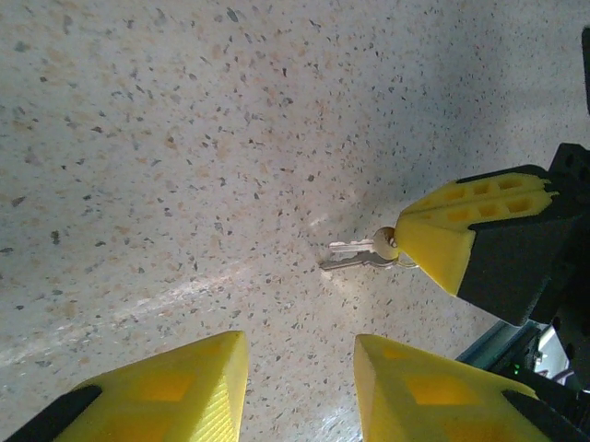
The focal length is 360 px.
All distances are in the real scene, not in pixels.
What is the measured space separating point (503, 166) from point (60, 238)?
1.041ft

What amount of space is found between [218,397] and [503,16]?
0.995ft

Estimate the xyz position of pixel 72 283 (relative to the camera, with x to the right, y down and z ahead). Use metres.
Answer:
(-0.072, 0.020, 0.115)

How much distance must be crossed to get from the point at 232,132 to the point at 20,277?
0.084 meters

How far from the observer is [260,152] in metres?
0.149

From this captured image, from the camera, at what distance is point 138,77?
0.377 feet

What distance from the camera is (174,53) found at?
0.120 metres

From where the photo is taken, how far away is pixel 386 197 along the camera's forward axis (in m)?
0.209

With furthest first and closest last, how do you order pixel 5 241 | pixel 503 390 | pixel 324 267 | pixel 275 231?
1. pixel 324 267
2. pixel 275 231
3. pixel 5 241
4. pixel 503 390

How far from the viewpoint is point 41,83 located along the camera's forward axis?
0.328 feet

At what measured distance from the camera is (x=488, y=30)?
242mm

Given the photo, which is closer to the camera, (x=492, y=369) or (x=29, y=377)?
(x=29, y=377)

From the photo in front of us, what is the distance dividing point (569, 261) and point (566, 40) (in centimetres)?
29.8

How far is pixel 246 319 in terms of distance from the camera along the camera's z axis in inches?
6.40

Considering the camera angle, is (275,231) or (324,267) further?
(324,267)

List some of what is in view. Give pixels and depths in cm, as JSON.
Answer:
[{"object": "table", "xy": [184, 290], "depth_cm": 14.0}]

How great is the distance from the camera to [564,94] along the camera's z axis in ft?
1.174

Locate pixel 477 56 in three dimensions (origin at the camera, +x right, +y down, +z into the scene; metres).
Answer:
(0.124, -0.111, 0.240)
